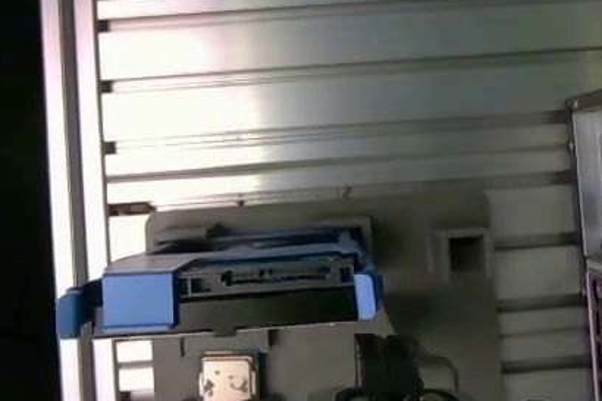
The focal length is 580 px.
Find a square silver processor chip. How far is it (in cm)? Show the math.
Pixel: (229, 375)
Opposite edges: (198, 382), (256, 382)
Size in the image = 256 - 198 = 58 px
Real size ≈ 3.4 cm
Distance = focal length * real size / size in the image = 580 * 3.4 / 58 = 34.0 cm
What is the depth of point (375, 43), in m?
0.378
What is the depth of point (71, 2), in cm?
37.7
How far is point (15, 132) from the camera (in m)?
1.186
